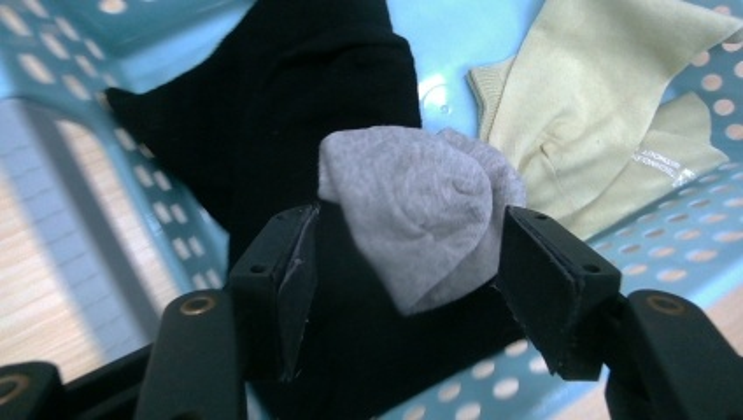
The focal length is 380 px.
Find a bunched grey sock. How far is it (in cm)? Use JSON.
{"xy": [421, 210], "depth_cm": 15.2}
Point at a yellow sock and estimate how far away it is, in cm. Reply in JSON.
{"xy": [615, 114], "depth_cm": 19.8}
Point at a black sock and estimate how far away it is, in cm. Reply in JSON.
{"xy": [290, 114], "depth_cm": 16.8}
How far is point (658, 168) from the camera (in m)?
0.187
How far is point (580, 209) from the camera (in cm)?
19.3
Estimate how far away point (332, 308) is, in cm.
17.1
